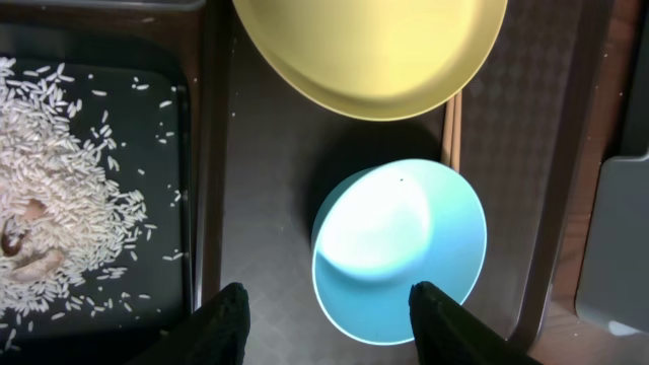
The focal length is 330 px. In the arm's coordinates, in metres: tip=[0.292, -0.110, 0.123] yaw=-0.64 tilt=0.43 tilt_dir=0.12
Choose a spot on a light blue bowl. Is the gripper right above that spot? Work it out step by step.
Light blue bowl: at (400, 226)
Spot straight below the gripper: (263, 203)
Gap right in the picture ≈ 0.101 m
Gap up in the picture ≈ -0.023 m
Picture right, in the arm's axes = (cos(yaw), sin(yaw)) = (cos(-0.64), sin(-0.64)) = (0.802, -0.597)
Picture up, in the arm's axes = (-sin(yaw), cos(yaw)) = (0.597, 0.802)
Move = gap right · picture right + gap up · picture up = 0.101 · (0.802, -0.597) + (-0.023) · (0.597, 0.802) = (0.067, -0.079) m
New position = tip + move = (0.292, -0.110) + (0.067, -0.079) = (0.359, -0.189) m
Length of the move = √(0.067² + (-0.079)²) = 0.104 m
Lined up (within 0.02 m)? 0.104 ≥ 0.02, so no
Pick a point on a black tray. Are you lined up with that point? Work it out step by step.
Black tray: at (114, 335)
Spot straight below the gripper: (263, 203)
Gap right in the picture ≈ -0.094 m
Gap up in the picture ≈ -0.079 m
Picture right, in the arm's axes = (cos(yaw), sin(yaw)) = (cos(-0.64), sin(-0.64)) = (0.802, -0.597)
Picture up, in the arm's axes = (-sin(yaw), cos(yaw)) = (0.597, 0.802)
Move = gap right · picture right + gap up · picture up = -0.094 · (0.802, -0.597) + (-0.079) · (0.597, 0.802) = (-0.123, -0.007) m
New position = tip + move = (0.292, -0.110) + (-0.123, -0.007) = (0.169, -0.117) m
Length of the move = √((-0.123)² + (-0.007)²) = 0.123 m
Lined up (within 0.02 m)? 0.123 ≥ 0.02, so no
